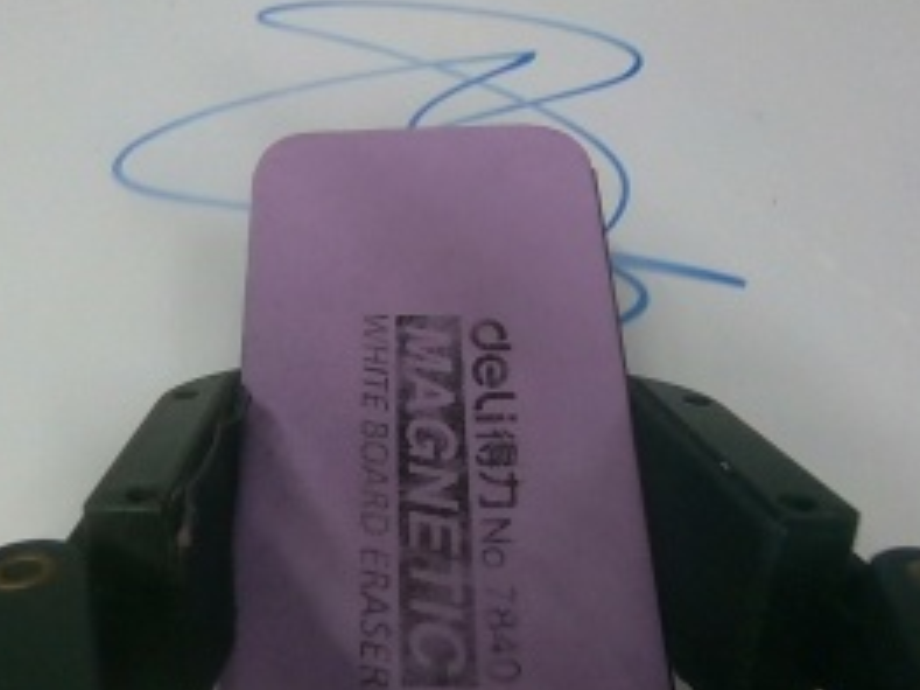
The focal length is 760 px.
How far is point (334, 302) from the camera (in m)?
0.095
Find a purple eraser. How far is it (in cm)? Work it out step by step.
Position in the image: (446, 681)
Opposite edges: (243, 471), (634, 471)
Size in the image = 634 − 243 = 391 px
Actual size ≈ 4.4 cm
Distance from the camera = focal length × actual size ÷ size in the image = 760 × 4.4 ÷ 391 = 8.6 cm
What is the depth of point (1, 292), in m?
0.141
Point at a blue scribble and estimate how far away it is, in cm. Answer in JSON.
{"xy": [473, 71], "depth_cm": 15.8}
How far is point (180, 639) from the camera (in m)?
0.071
